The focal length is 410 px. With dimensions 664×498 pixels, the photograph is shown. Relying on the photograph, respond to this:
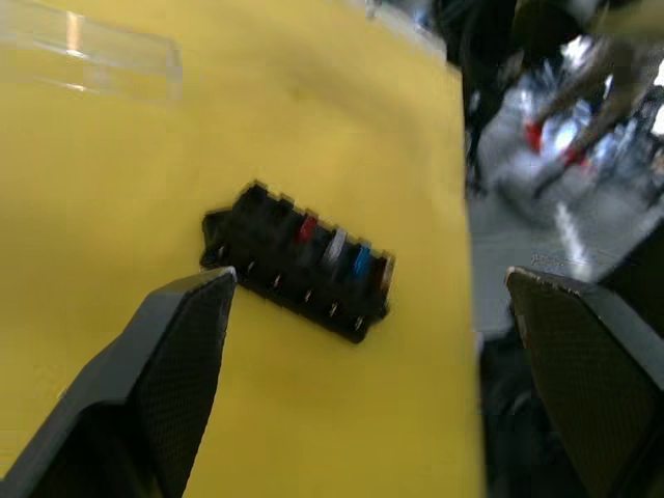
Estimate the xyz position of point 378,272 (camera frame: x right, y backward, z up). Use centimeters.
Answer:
(2.4, -21.6, -1.3)

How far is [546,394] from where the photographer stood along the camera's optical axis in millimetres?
85

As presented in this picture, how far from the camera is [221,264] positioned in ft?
0.668

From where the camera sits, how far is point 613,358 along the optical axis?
0.210 ft

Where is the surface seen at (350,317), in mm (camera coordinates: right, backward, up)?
(9, -212, -36)

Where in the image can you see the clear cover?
[87,64]

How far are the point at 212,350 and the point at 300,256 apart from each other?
0.388ft

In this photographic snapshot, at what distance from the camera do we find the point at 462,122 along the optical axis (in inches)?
20.37

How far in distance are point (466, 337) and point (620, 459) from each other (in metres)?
0.216

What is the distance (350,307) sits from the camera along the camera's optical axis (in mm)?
205

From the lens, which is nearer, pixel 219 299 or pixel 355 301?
pixel 219 299

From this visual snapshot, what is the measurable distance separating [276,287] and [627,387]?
0.534ft

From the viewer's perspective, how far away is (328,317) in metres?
0.212

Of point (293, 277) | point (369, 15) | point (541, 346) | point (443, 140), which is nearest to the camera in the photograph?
point (541, 346)

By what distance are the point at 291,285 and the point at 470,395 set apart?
0.130 metres

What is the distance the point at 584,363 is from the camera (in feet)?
0.233

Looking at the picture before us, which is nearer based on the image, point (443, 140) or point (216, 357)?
point (216, 357)

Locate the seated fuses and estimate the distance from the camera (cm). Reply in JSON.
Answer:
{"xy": [332, 249], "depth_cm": 20.9}

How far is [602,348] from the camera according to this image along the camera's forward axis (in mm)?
67
